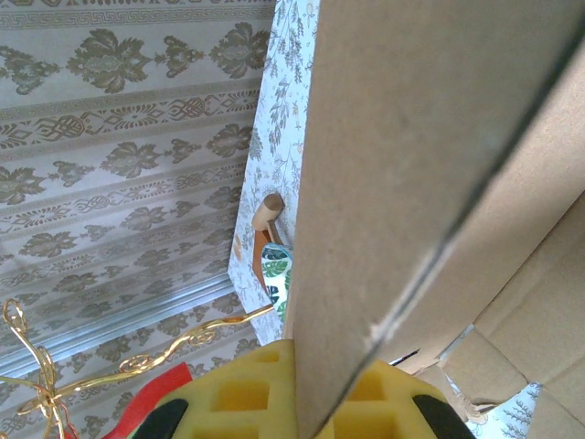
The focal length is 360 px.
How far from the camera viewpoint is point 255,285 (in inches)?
27.58

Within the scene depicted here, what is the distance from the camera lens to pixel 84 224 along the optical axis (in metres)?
0.516

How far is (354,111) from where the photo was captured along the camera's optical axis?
2.42 inches

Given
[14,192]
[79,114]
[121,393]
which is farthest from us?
[121,393]

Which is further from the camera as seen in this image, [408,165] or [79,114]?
[79,114]

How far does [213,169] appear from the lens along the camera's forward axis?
55.1 centimetres

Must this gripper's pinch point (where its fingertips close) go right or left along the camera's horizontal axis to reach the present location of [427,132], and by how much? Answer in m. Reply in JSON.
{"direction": "right", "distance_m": 0.016}

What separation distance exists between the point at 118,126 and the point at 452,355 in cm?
40.7

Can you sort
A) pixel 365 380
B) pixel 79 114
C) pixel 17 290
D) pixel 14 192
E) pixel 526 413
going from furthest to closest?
pixel 17 290 → pixel 14 192 → pixel 79 114 → pixel 526 413 → pixel 365 380

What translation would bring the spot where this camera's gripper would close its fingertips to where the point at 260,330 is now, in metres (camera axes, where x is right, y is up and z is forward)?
(-0.076, -0.203, 0.670)

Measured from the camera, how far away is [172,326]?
85.3cm

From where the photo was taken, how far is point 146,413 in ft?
1.533

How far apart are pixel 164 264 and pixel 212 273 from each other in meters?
0.171

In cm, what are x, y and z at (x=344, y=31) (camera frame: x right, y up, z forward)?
(0.9, 3.4, 6.4)

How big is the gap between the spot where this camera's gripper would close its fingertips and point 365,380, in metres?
0.026

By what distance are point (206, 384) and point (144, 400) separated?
0.499 metres

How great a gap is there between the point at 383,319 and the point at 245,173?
52.6 centimetres

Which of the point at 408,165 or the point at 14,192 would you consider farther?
the point at 14,192

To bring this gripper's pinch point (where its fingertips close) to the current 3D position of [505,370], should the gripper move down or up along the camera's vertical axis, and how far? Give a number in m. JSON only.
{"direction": "down", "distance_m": 0.067}

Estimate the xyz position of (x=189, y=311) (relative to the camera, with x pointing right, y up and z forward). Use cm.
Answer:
(-26.1, -22.8, 88.1)

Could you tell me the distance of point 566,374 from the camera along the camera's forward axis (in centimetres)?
20.3

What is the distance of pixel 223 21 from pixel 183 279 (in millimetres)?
615

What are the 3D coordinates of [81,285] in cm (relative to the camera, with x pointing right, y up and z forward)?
(-39.0, -12.1, 64.6)

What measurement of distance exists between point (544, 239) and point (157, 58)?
0.365 m

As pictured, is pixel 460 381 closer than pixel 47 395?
Yes

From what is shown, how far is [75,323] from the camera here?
75.5 cm

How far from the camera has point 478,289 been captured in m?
0.218
